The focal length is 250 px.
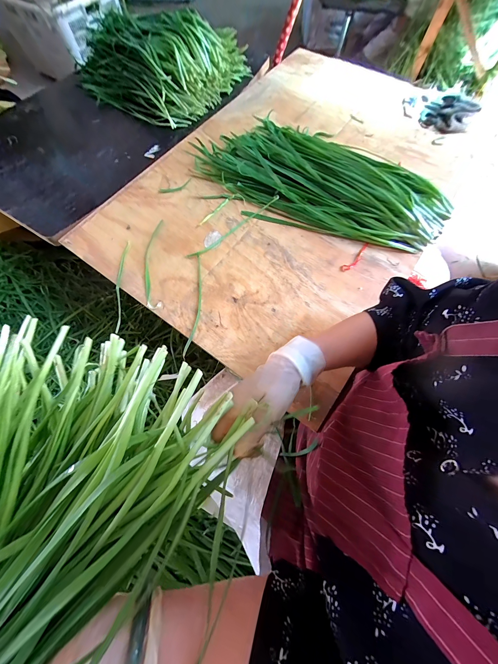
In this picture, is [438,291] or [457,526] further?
[438,291]

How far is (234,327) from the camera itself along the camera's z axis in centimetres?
42.5

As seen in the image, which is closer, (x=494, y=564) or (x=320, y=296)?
(x=494, y=564)

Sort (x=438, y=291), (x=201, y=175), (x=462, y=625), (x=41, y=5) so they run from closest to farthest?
(x=462, y=625) → (x=438, y=291) → (x=201, y=175) → (x=41, y=5)

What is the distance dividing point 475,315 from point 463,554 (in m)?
0.155

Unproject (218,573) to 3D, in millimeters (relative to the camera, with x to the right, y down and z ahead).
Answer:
(-57, 449, 457)

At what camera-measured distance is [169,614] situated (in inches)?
8.06

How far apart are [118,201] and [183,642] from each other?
0.674 metres

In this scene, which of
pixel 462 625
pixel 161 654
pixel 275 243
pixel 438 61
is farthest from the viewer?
pixel 438 61

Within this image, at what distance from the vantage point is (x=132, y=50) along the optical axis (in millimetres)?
614

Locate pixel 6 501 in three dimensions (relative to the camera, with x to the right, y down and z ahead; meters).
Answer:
(-0.178, 0.124, 0.180)

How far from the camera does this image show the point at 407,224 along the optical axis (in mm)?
453

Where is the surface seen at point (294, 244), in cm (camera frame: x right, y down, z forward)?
(9.0, -17.4, 48.6)

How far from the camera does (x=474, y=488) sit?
0.508ft

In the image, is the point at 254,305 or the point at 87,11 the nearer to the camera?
the point at 254,305

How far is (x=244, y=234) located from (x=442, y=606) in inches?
20.25

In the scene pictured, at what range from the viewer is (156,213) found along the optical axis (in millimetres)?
518

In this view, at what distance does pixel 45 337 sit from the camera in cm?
77.6

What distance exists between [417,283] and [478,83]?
1.931 meters

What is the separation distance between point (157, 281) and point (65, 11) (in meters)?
1.936

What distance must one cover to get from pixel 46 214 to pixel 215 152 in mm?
402

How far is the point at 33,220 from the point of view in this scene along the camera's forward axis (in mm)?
537

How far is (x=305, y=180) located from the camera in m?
0.494
